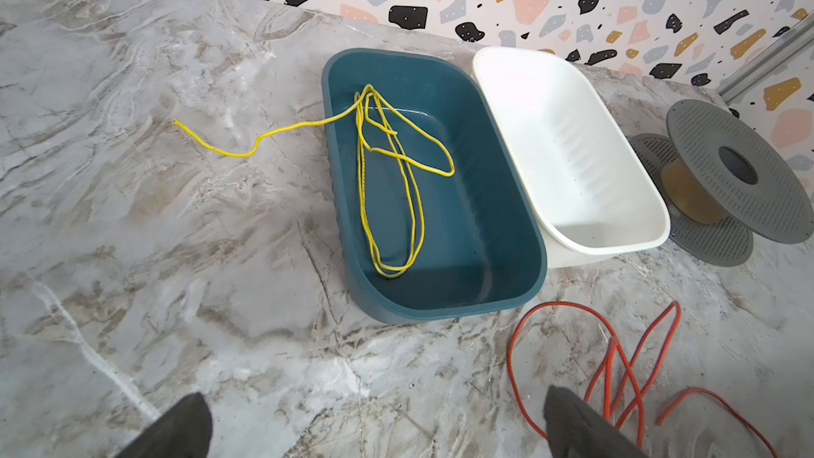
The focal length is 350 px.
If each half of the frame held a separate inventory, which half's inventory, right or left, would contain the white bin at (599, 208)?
right
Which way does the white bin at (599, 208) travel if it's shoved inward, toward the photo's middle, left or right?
left
